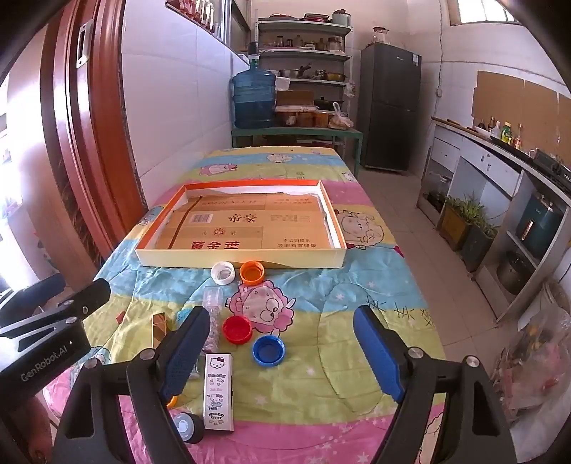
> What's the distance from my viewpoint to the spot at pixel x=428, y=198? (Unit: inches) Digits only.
56.8
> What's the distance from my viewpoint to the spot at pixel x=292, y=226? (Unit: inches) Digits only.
14.3
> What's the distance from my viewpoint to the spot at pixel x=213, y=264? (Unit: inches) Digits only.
11.3
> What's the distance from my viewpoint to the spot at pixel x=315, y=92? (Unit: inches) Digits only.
79.4
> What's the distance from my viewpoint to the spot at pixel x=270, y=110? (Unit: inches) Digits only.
46.0
